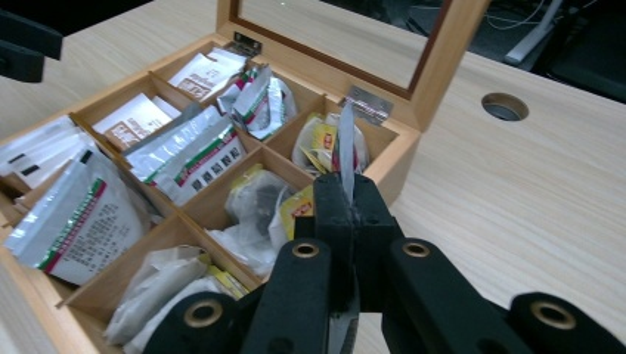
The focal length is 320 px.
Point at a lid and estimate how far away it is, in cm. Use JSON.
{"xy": [400, 64], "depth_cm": 40.9}
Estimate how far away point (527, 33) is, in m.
1.634
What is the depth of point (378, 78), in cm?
23.9
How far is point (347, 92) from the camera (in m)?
0.251
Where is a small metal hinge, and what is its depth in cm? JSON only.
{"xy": [372, 106], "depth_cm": 24.2}
